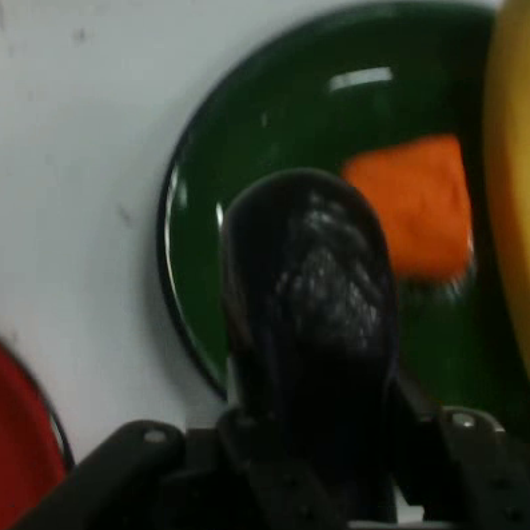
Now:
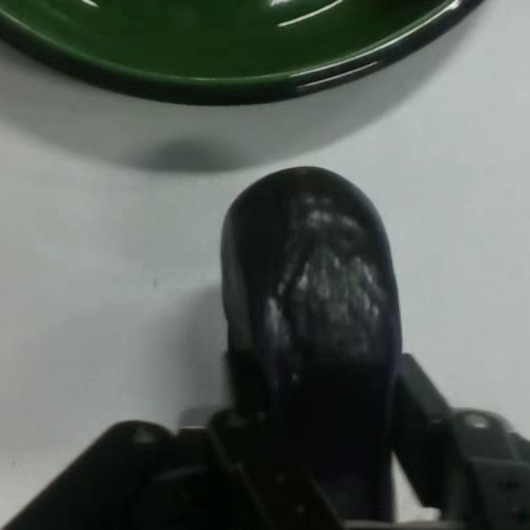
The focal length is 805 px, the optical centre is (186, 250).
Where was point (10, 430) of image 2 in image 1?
out of view
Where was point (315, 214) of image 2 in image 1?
moved
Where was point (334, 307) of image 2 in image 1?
moved
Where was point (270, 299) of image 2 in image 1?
moved
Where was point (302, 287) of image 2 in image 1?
moved
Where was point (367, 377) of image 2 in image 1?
moved
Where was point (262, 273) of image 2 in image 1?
moved
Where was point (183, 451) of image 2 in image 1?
on the gripper
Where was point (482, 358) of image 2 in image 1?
out of view
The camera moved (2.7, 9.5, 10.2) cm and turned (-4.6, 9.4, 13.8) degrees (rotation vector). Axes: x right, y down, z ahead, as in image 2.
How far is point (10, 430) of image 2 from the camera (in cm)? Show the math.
In image 1: out of view, so can't triangulate
Estimated depth ≈ 25.0 cm
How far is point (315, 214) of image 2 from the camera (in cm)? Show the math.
In image 1: it moved, so can't triangulate
Estimated depth ≈ 16.2 cm
